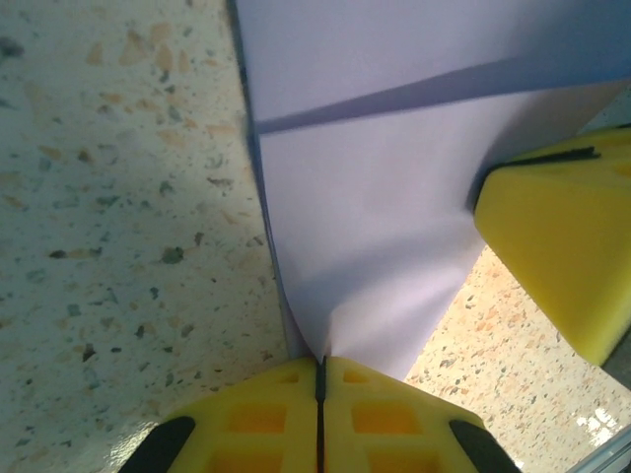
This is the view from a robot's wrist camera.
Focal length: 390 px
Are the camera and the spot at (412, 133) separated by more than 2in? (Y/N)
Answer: Y
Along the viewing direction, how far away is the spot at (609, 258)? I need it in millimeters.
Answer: 65
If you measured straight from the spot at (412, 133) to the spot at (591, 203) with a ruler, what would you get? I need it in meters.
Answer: 0.034
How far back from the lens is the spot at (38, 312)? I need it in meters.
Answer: 0.062
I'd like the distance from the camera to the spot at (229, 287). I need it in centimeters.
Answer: 7.5
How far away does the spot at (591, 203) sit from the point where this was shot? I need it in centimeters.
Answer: 6.6
